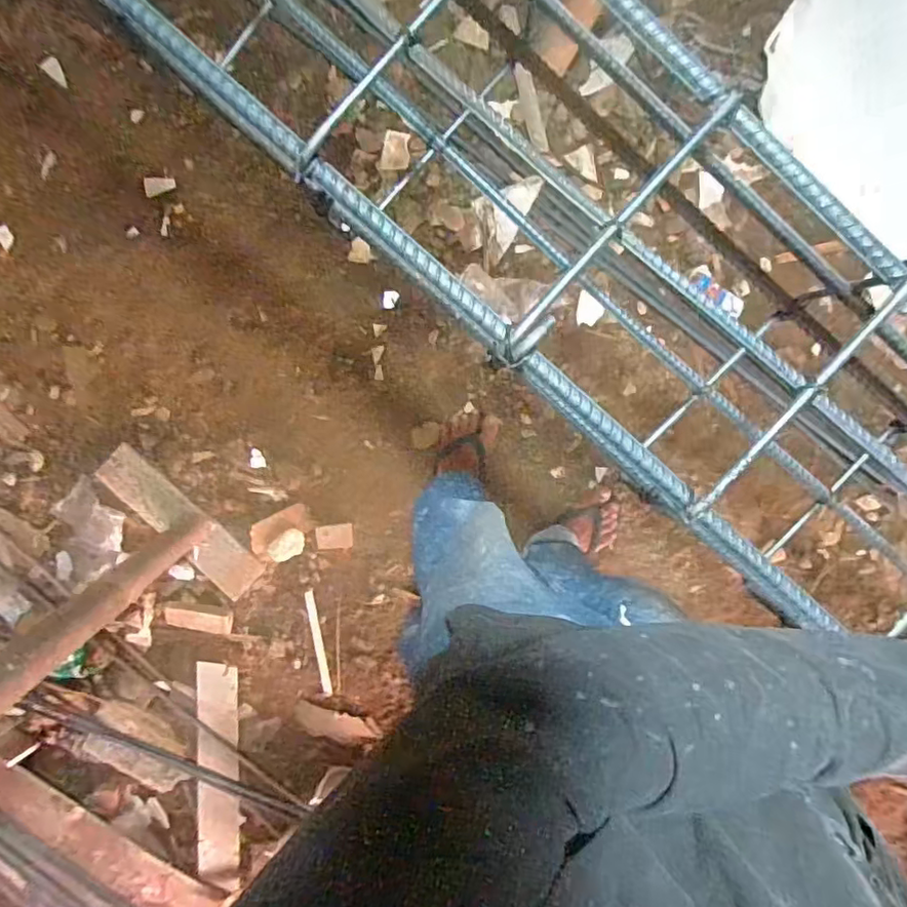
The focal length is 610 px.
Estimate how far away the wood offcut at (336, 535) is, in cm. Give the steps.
Edge pixels: (314, 537), (353, 537)
Actual size ≈ 8.3 cm
Size in pixels = 353 - 314 = 39 px
Distance from the camera = focal length · actual size / size in pixels = 610 · 8.3 / 39 = 129.8 cm
